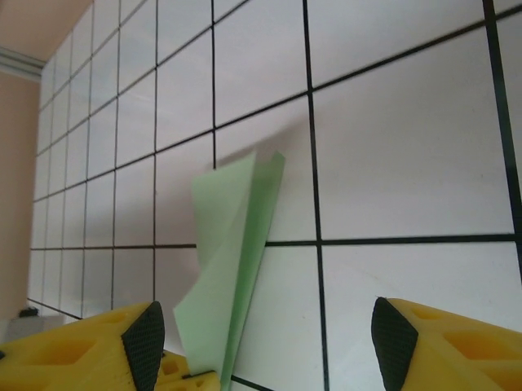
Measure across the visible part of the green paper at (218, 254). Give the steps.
Physical size ≈ 14.9 cm
Endpoints: (190, 367), (242, 159)
Apparent size = √((242 − 190)² + (367 − 159)²) = 214 px
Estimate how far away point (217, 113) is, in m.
0.280
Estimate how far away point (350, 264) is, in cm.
18.6
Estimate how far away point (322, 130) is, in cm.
20.6
